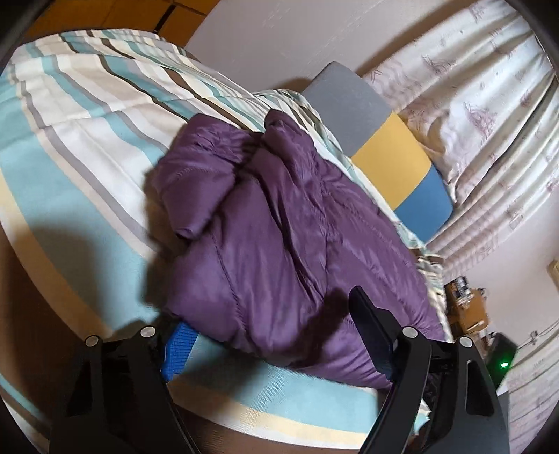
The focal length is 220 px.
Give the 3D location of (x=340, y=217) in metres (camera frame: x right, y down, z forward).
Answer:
(0.052, -0.014, 0.181)

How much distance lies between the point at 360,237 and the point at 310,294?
0.087 metres

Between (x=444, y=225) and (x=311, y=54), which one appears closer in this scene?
(x=311, y=54)

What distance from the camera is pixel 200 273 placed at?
0.086 meters

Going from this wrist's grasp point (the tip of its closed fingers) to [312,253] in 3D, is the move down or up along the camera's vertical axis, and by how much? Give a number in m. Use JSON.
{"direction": "up", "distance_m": 0.023}

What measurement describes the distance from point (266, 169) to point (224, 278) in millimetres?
89

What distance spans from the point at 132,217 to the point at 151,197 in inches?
0.91

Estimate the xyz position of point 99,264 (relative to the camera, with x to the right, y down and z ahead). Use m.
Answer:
(-0.091, 0.016, 0.081)

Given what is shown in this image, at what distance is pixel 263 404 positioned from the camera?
0.094 m

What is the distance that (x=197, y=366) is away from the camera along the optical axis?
0.291ft

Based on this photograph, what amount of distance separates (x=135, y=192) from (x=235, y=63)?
4.682 feet

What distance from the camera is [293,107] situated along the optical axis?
0.700 m

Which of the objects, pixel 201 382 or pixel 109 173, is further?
pixel 109 173

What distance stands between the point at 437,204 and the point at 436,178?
158 mm

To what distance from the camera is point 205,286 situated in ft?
0.278

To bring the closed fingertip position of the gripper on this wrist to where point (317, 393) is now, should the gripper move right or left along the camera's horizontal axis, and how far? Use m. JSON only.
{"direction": "right", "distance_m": 0.026}

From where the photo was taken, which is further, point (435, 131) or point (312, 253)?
point (435, 131)

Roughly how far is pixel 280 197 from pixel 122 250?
0.327 ft

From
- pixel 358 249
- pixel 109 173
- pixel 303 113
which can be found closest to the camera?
pixel 109 173

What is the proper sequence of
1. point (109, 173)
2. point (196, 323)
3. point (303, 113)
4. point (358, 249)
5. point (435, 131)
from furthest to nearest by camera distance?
point (435, 131), point (303, 113), point (358, 249), point (109, 173), point (196, 323)

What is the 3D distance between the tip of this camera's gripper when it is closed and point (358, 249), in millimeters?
73

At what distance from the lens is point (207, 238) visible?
3.88 inches

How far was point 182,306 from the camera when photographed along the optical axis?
79 mm

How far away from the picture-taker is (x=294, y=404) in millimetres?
104

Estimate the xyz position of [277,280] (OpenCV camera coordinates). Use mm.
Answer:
(-1, 24, 109)

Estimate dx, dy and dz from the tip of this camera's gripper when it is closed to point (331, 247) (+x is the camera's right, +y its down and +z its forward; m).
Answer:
(0.035, -0.026, 0.013)

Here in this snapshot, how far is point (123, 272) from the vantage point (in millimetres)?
89
